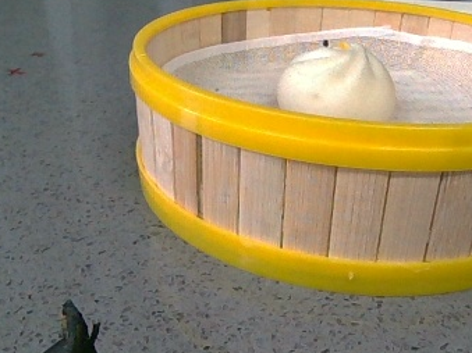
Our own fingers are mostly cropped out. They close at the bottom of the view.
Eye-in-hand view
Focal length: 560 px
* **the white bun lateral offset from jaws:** Right 0.02m.
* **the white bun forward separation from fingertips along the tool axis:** 0.17m.
